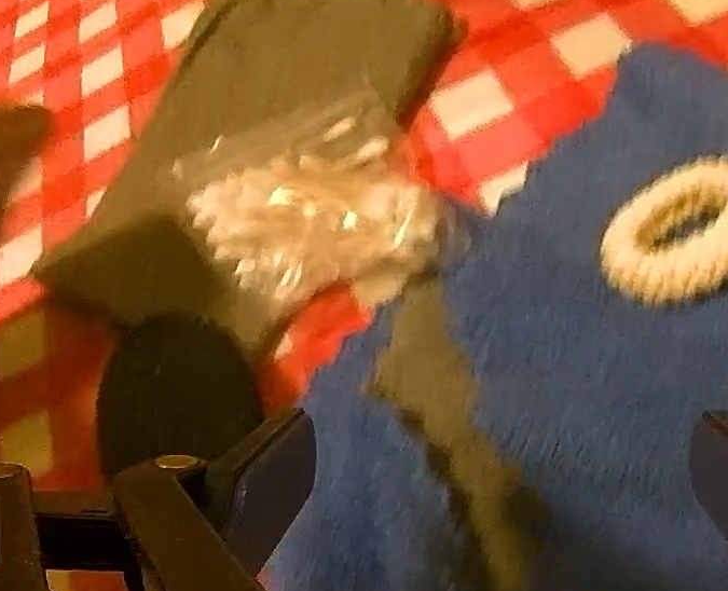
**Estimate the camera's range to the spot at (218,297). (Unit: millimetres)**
Maybe 291 millimetres.

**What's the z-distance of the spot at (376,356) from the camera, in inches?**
10.2 inches.

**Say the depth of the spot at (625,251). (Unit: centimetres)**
22.8 centimetres.

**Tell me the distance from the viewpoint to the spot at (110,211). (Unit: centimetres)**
The camera is 34.7 centimetres from the spot at (110,211).

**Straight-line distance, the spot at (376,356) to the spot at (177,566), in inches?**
roughly 7.3 inches

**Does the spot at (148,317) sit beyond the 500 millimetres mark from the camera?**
no

